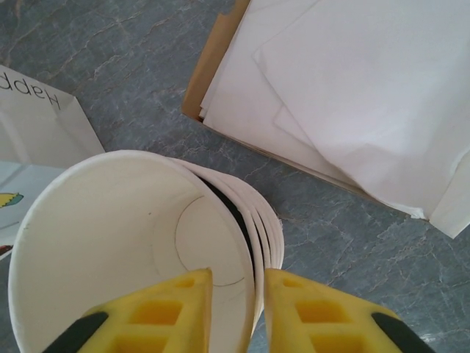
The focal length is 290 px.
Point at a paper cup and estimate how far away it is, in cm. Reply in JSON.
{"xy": [128, 220], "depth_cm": 14.6}
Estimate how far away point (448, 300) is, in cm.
23.6
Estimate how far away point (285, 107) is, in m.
0.25
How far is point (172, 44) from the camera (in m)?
0.31
